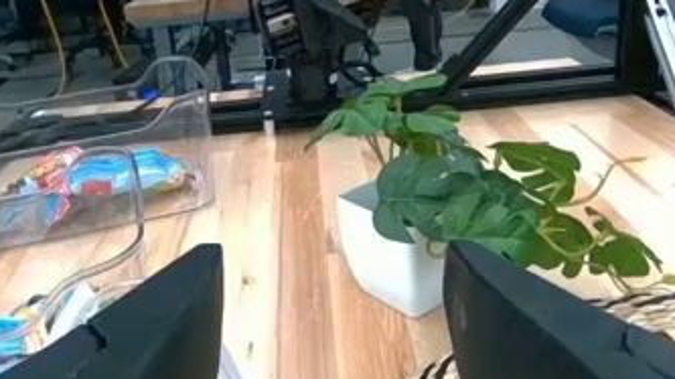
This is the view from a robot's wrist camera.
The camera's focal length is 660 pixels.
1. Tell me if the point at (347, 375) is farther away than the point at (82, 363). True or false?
True.
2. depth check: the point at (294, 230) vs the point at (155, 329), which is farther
Of the two, the point at (294, 230) and the point at (155, 329), the farther is the point at (294, 230).
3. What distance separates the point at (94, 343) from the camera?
The point at (94, 343) appears at a camera distance of 6.9 cm.
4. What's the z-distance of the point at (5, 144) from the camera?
The distance from the camera to the point at (5, 144) is 73.4 cm.
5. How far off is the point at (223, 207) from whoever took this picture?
The estimated depth of the point at (223, 207) from the camera is 57.8 cm.
